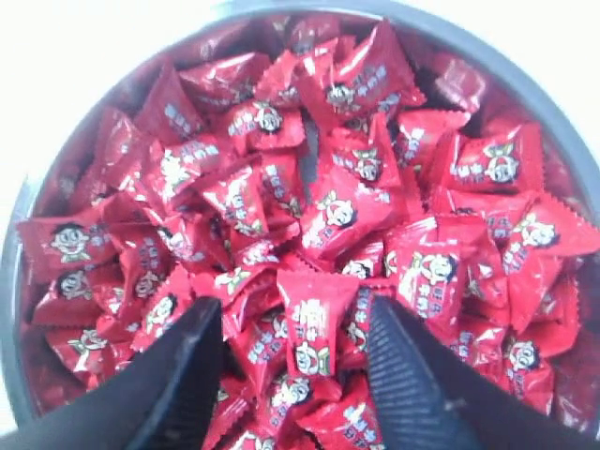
I need to center on the bowl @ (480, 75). Shift left or right?
=> I'd say right.
vertical distance from gripper axis to the bowl (gripper frame)? Answer in cm. Round it.
=> Offset is 6 cm up.
Approach-axis distance from fingertips to the bowl, please. Answer in cm. Round it.
=> 8 cm ahead.
After going 6.3 cm forward, am I still short of the red candy @ (317, 297)? True or false?
=> False
